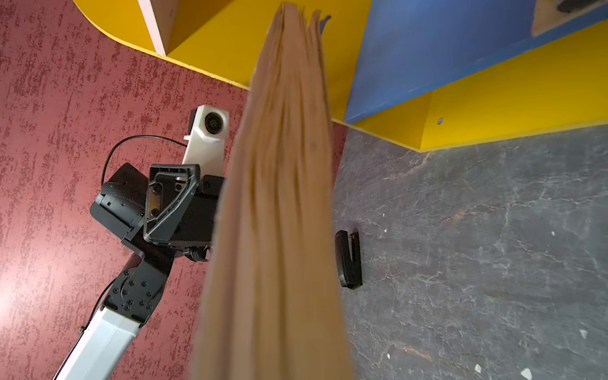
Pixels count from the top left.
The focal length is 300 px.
camera depth of point 397,349: 0.435 m
farther item, point 548,285 vs point 42,370: point 42,370
point 123,253 depth: 0.667 m
